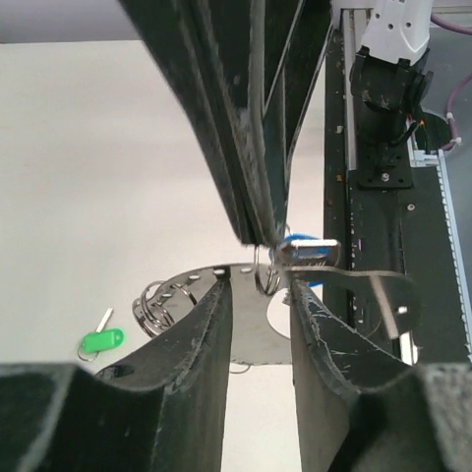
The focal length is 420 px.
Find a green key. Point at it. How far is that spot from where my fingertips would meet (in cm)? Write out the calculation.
Where the fingertips would meet: pixel (260, 288), depth ≈ 14.9 cm
Green key: pixel (104, 339), depth ≈ 47.6 cm
Forward = object depth − fingertip depth = 47.6 − 14.9 = 32.7 cm
Right of the fingertips ≈ -17.9 cm
Down from the fingertips ≈ 9.8 cm
Straight-line distance = √(forward² + right² + down²) = √(32.7² + (-17.9)² + 9.8²) = 38.5 cm
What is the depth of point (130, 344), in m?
0.478
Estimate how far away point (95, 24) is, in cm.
81.7
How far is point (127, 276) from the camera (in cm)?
52.5
